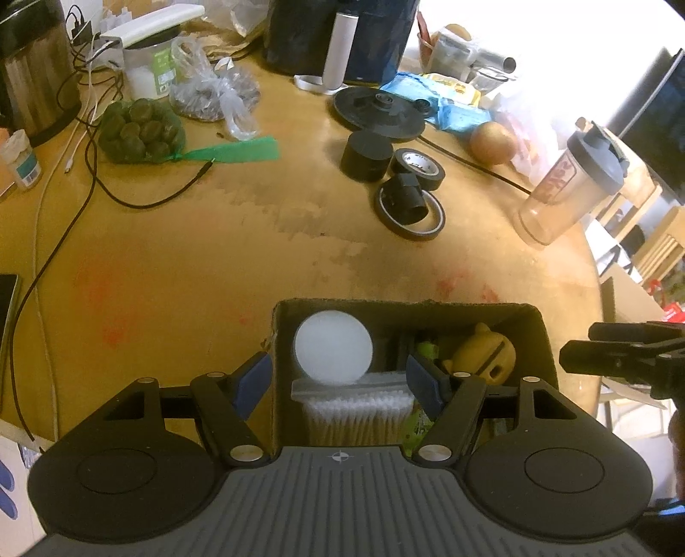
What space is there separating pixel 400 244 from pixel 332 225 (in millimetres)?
72

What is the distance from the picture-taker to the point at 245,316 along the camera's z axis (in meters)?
0.253

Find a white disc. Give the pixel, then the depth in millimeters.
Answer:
(334, 347), 193 millimeters

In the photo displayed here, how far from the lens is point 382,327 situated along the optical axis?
0.241 metres

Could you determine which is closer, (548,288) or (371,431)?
(371,431)

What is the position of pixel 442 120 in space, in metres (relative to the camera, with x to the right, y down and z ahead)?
(0.158, -0.262, 0.436)

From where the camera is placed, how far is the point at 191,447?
59 millimetres

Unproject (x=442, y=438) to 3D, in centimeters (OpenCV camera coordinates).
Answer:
(2.4, 3.5, 6.6)

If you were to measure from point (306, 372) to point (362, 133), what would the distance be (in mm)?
273

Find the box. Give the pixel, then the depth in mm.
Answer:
(411,309), 221 mm

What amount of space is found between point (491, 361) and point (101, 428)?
25.0cm

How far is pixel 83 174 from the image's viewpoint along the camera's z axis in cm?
27.8

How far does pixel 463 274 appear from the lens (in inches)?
12.71

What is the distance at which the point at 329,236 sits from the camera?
305 millimetres

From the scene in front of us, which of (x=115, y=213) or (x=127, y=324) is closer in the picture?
(x=127, y=324)

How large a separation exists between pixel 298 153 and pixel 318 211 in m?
0.091

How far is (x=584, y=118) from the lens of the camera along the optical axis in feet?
1.388

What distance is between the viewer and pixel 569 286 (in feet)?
1.196
